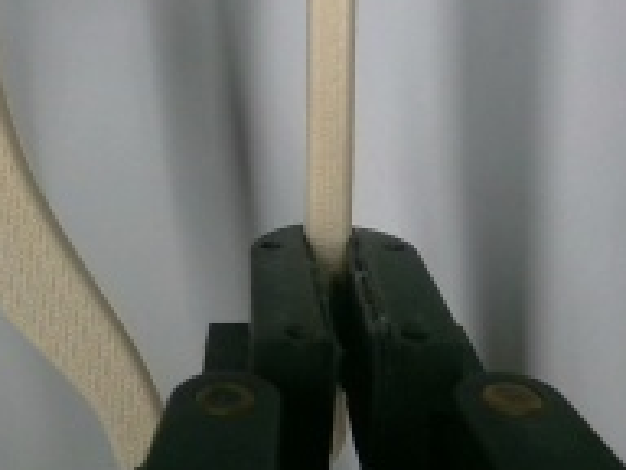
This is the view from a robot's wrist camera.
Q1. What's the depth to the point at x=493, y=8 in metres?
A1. Approximately 0.148 m

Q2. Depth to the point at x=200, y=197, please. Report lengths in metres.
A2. Approximately 0.161 m

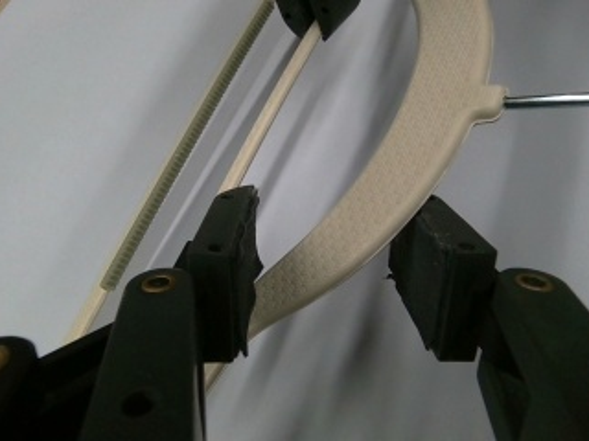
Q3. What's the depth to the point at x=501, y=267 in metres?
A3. Approximately 0.130 m

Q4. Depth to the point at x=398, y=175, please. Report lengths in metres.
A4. Approximately 0.089 m

